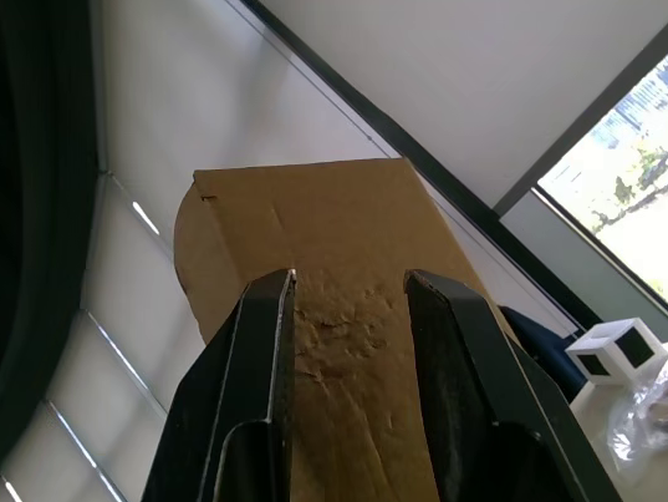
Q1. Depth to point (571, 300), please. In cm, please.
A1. 89.6 cm

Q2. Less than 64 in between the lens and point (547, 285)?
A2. yes

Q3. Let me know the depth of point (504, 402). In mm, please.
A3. 63 mm

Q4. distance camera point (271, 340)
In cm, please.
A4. 7.1 cm

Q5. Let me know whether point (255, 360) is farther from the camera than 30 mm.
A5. yes

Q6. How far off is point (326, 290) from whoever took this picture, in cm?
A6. 11.7 cm

